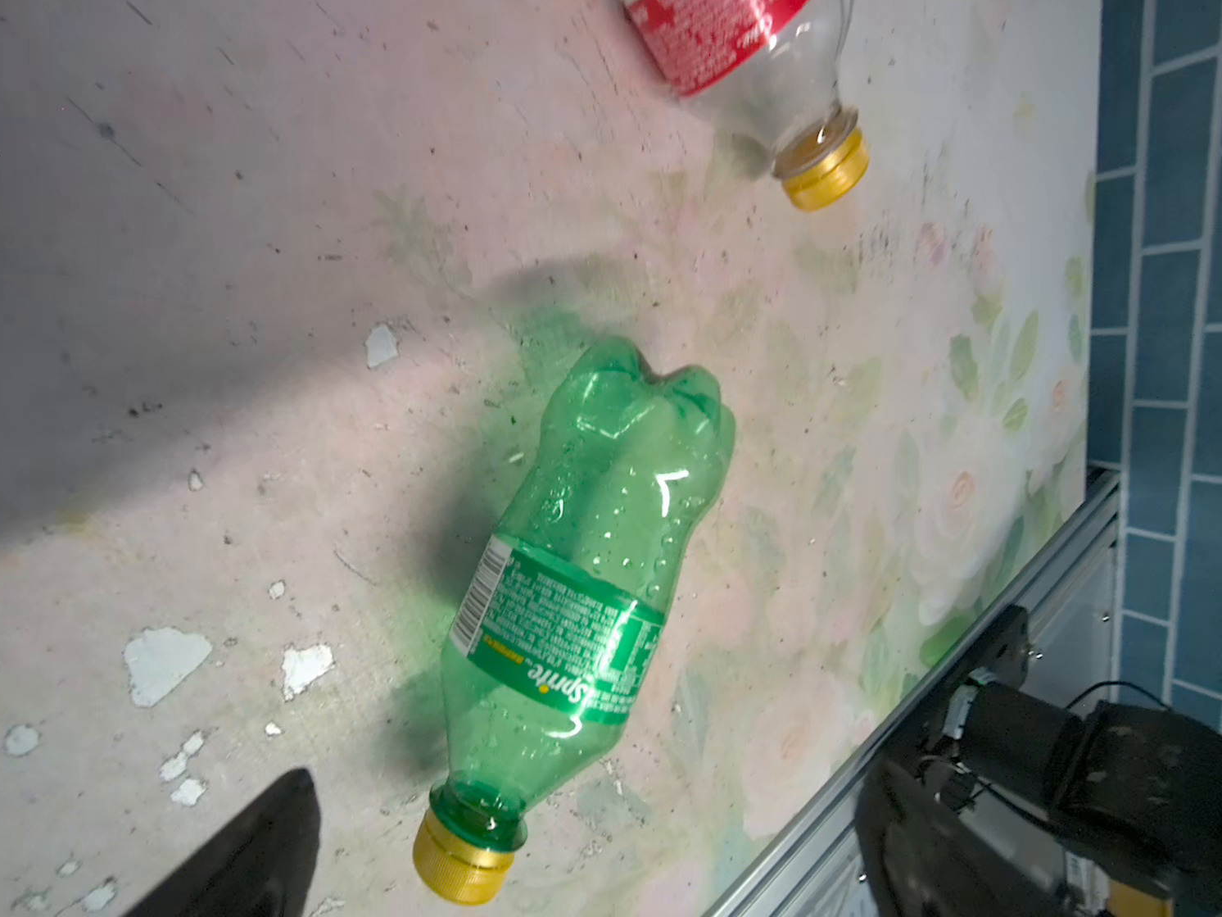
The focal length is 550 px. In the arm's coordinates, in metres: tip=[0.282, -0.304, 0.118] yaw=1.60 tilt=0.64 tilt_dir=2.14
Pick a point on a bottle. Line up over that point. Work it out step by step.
Bottle: pixel (559, 621)
Going straight down, the gripper lands at: (404, 592)
Gap right in the picture ≈ 0.025 m
Gap up in the picture ≈ 0.005 m, after correcting for the viewing angle (in raw pixels, the point is below the landing spot)
Picture right, in the arm's axes = (cos(yaw), sin(yaw)) = (cos(1.60), sin(1.60)) = (-0.029, 1.000)
Picture up, in the arm's axes = (-sin(yaw), cos(yaw)) = (-1.000, -0.029)
Move = gap right * picture right + gap up * picture up = 0.025 * (-0.029, 1.000) + 0.005 * (-1.000, -0.029) = (-0.006, 0.025) m
Target = tip + move = (0.282, -0.304) + (-0.006, 0.025) = (0.276, -0.279) m
Length of the move = sqrt((-0.006)^2 + 0.025^2) = 0.026 m
Lined up before the move (within 0.02 m)? 0.026 >= 0.02, so no
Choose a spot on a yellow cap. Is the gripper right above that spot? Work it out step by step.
Yellow cap: pixel (821, 164)
Going straight down, the gripper lands at: (404, 592)
Gap right in the picture ≈ 0.144 m
Gap up in the picture ≈ 0.137 m
Picture right, in the arm's axes = (cos(yaw), sin(yaw)) = (cos(1.60), sin(1.60)) = (-0.029, 1.000)
Picture up, in the arm's axes = (-sin(yaw), cos(yaw)) = (-1.000, -0.029)
Move = gap right * picture right + gap up * picture up = 0.144 * (-0.029, 1.000) + 0.137 * (-1.000, -0.029) = (-0.141, 0.140) m
Target = tip + move = (0.282, -0.304) + (-0.141, 0.140) = (0.141, -0.164) m
Length of the move = sqrt((-0.141)^2 + 0.140^2) = 0.199 m
Lined up (within 0.02 m)? 0.199 >= 0.02, so no
